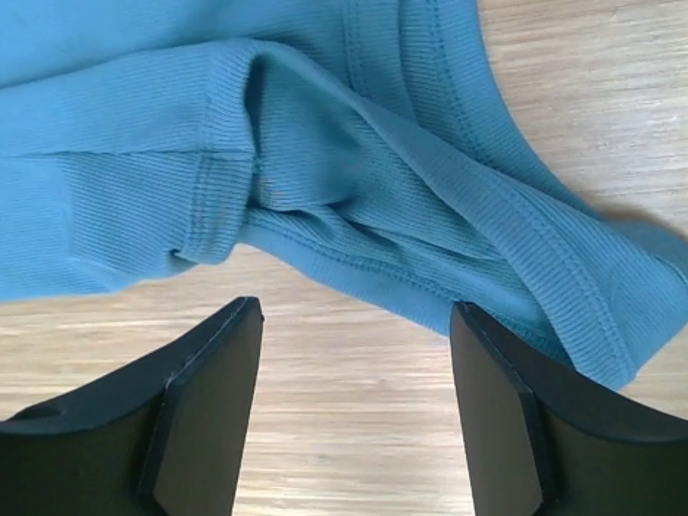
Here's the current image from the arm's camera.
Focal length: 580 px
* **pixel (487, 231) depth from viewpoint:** 18.5 cm
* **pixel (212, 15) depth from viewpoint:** 20.9 cm
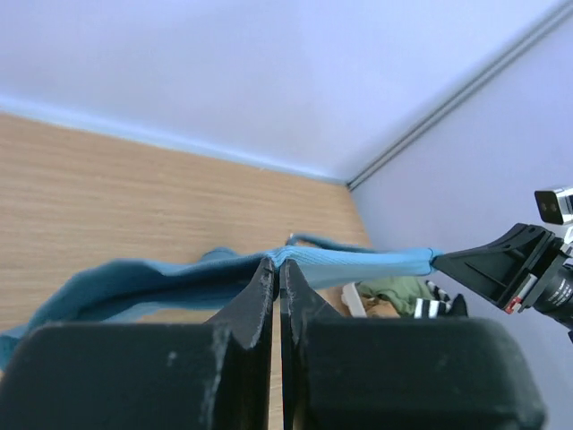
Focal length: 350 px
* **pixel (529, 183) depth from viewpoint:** 76.8 cm
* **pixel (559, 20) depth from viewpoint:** 74.3 cm
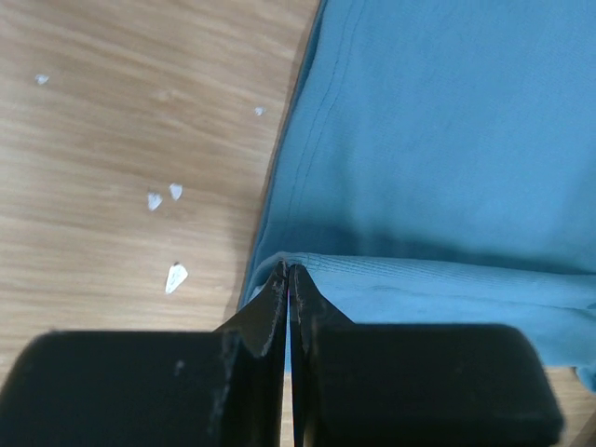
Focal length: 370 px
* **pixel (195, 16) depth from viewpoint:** 13.9 cm
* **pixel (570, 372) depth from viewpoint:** 37.1 cm
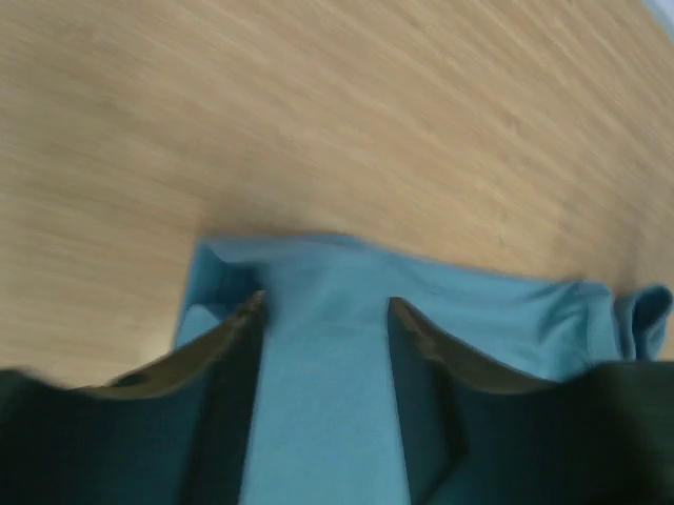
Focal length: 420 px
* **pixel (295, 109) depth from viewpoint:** 22.1 cm
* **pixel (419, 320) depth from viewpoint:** 11.8 cm
